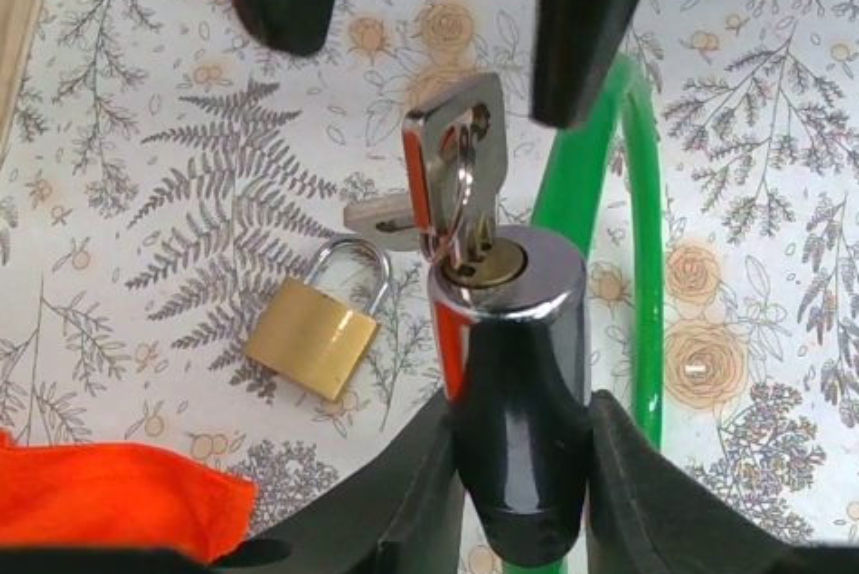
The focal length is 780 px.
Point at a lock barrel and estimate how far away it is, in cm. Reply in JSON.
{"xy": [510, 326], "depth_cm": 9.8}
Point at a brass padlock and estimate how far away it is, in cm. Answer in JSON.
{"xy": [308, 341], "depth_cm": 33.2}
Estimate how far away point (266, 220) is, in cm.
36.4
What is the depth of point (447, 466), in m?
0.109
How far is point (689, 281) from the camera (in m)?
0.357
